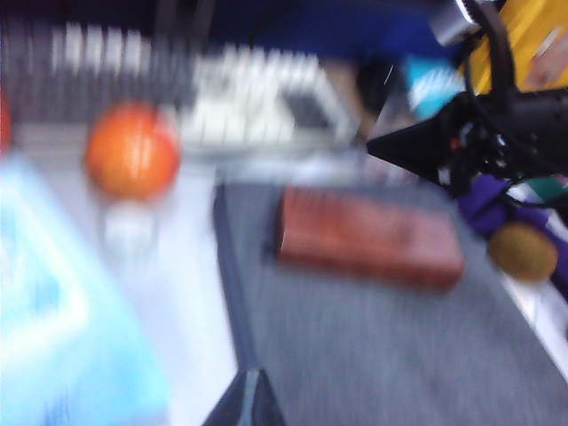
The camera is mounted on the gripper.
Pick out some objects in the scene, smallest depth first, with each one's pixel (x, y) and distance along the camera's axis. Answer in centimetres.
light blue plastic package: [73, 352]; 22.0 cm
orange ball: [5, 125]; 28.2 cm
dark gray mat: [333, 351]; 29.6 cm
orange ball: [132, 151]; 30.6 cm
reddish-brown rectangular box: [330, 231]; 32.4 cm
brown round object: [522, 250]; 44.1 cm
computer keyboard: [231, 98]; 44.5 cm
light blue plastic package: [430, 83]; 61.0 cm
yellow bag: [538, 29]; 63.2 cm

